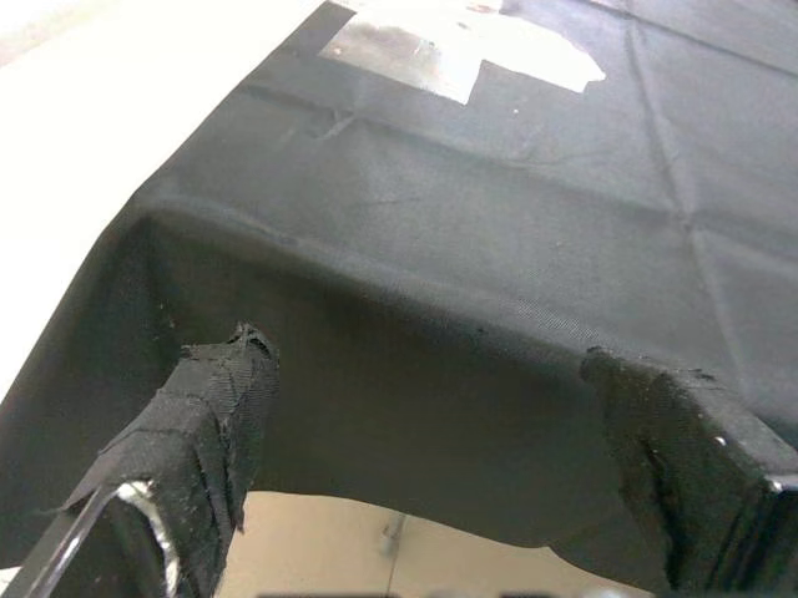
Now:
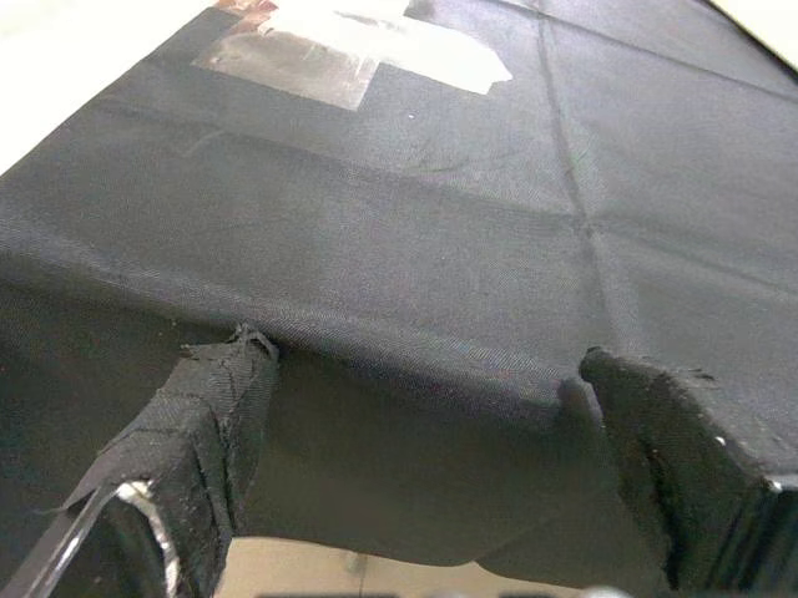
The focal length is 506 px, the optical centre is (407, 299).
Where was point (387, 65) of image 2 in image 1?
[489, 62]
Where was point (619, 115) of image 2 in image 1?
[710, 117]
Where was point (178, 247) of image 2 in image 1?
[327, 218]
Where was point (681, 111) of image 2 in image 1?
[773, 115]
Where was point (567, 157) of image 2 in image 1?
[663, 156]
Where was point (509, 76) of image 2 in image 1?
[602, 76]
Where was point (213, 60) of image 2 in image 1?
[338, 51]
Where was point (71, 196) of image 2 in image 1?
[235, 168]
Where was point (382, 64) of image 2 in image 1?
[485, 61]
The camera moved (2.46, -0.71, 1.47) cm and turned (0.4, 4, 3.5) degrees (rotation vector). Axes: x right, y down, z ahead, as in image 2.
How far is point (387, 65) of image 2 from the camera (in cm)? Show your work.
Match in image 1: (489, 62)
Lens distortion: small
Without the rotation = (489, 62) rotated by (-0.4, -4, -3.5) degrees = (439, 65)
Shift in x = 439 − 387 = 52 px
Pixels from centre = 439 − 407 = 32 px
Depth = (focal length × move right − pixels from centre × move ahead) ÷ shift = (506 × 2.46 − 32 × 1.47) ÷ 52 = (1244.76 − 47.04) ÷ 52 = 1197.72 ÷ 52 = 23.0 cm
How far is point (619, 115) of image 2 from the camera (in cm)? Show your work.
Match in image 1: (710, 117)
Lens distortion: small
Without the rotation = (710, 117) rotated by (-0.4, -4, -3.5) degrees = (652, 111)
Shift in x = 652 − 619 = 33 px
Pixels from centre = 652 − 407 = 245 px
Depth = (focal length × move right − pixels from centre × move ahead) ÷ shift = (506 × 2.46 − 245 × 1.47) ÷ 33 = (1244.76 − 360.15) ÷ 33 = 884.61 ÷ 33 = 26.8 cm
